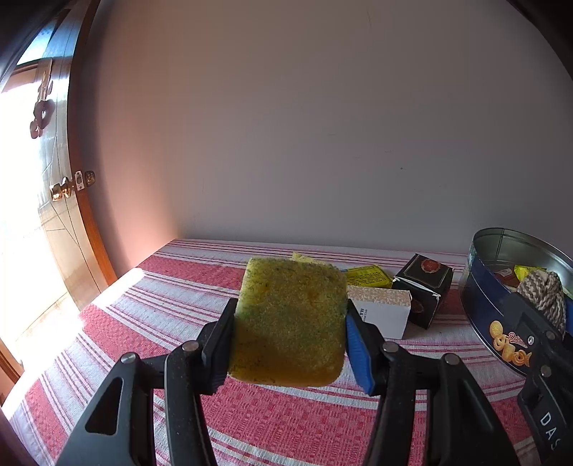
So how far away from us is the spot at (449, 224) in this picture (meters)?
Roughly 0.302 m.
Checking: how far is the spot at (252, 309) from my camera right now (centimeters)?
It's roughly 9.9 cm from the lens.
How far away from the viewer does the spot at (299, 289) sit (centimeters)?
Around 10.6 cm.
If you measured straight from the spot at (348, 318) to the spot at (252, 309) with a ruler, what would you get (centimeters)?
The distance is about 4.5 cm.
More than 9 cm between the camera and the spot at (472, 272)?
Yes
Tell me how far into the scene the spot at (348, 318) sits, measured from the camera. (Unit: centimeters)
9.7 cm or so.
